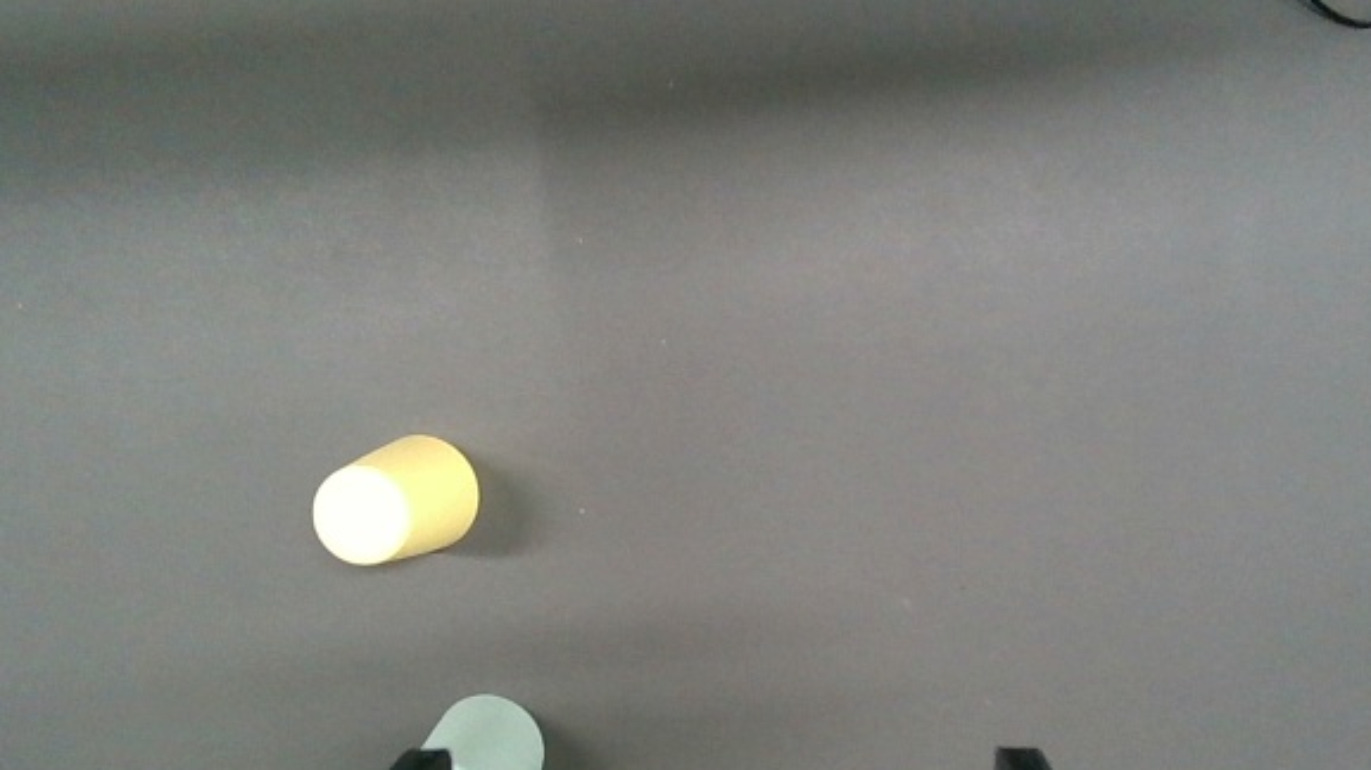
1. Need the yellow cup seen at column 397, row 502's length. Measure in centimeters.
I'd put the yellow cup seen at column 397, row 502 at 10.0 centimetres.
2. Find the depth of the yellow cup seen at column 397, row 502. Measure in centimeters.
It's 51.7 centimetres away.
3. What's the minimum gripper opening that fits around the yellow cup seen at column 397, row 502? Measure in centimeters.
Probably around 6.6 centimetres.
